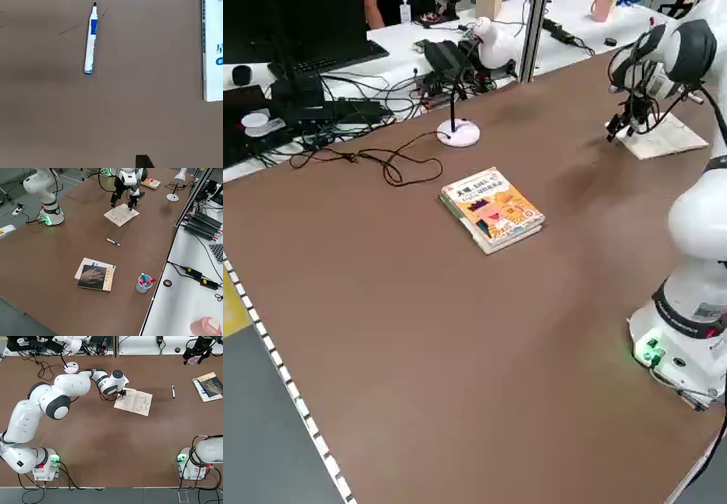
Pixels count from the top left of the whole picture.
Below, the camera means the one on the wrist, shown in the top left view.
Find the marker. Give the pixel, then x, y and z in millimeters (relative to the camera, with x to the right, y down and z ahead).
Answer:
(90, 42), at (-40, -79, 456)

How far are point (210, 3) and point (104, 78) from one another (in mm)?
236

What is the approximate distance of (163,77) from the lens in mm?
507

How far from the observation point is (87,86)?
1.635 ft

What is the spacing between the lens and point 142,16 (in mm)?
462

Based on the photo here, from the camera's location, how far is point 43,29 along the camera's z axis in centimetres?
45.0

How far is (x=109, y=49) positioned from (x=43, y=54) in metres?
0.130

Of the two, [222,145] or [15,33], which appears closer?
[15,33]

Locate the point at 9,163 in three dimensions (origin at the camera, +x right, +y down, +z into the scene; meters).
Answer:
(-0.234, 0.184, 0.544)

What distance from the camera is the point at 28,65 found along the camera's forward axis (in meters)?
0.471

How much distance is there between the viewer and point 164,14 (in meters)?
0.464

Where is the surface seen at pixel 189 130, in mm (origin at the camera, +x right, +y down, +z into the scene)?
(164, 98, 553)

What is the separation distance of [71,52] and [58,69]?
1.71 inches

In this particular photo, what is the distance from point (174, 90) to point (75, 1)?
265 millimetres

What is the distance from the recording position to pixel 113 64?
1.599 feet

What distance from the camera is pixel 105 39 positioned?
18.47 inches

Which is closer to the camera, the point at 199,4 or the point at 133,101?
the point at 199,4

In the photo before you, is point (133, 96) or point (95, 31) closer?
point (95, 31)
